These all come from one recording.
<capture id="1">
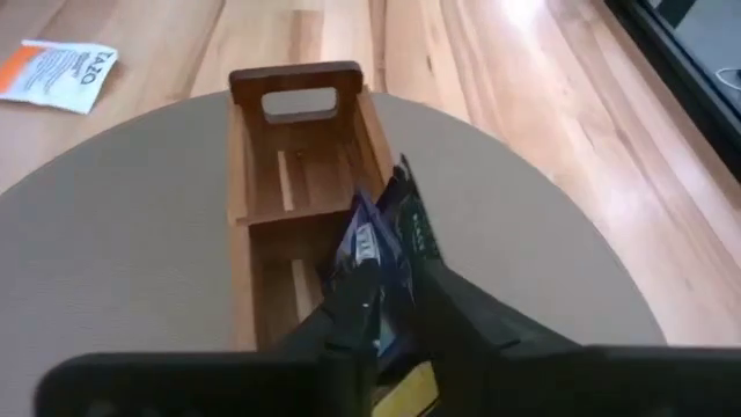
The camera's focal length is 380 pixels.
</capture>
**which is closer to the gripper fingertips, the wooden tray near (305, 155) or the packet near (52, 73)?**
The wooden tray.

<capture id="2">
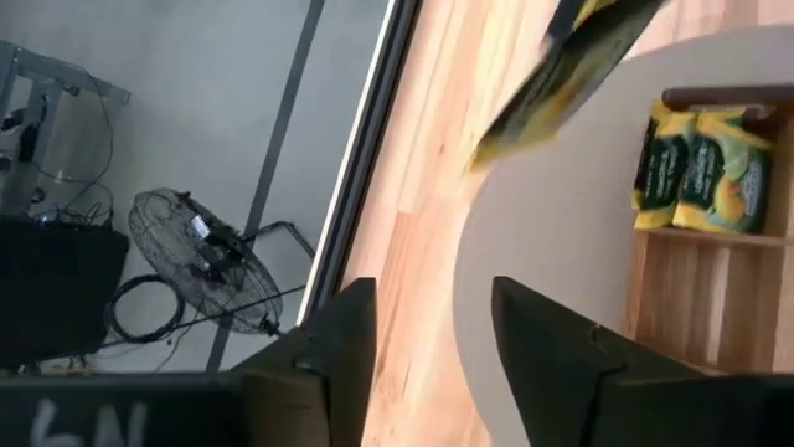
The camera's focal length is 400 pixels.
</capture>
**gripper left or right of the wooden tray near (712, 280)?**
Left.

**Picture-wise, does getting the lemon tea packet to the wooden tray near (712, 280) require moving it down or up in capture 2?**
Down.

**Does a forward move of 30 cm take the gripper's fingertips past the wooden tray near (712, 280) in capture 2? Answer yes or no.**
Yes.

